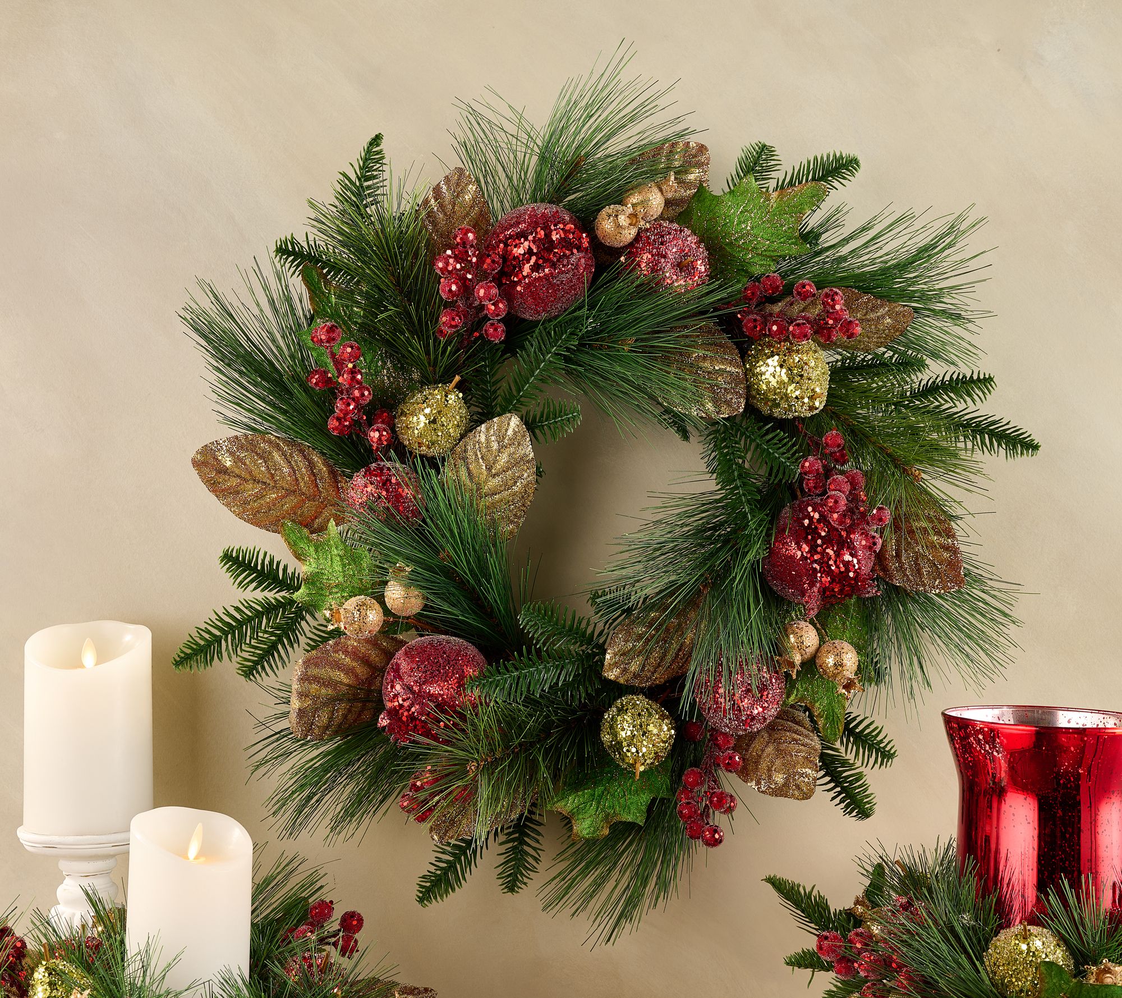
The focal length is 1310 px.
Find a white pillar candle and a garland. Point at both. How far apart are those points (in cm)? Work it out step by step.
White pillar candle: pixel (86, 728), depth ≈ 93.4 cm
Garland: pixel (693, 585), depth ≈ 84.4 cm
Difference in the image plane ≈ 43.8 cm
Depth difference = 93.4 − 84.4 = 9.0 cm
Total distance = √(difference in the image plane² + depth difference²) = √(43.8² + 9.0²) = 44.7 cm
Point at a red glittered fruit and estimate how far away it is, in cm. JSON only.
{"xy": [541, 259], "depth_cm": 86.1}
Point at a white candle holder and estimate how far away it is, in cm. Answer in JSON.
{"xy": [78, 870], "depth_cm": 94.8}
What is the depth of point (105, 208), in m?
1.023
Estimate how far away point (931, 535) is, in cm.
85.6
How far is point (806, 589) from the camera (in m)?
0.836
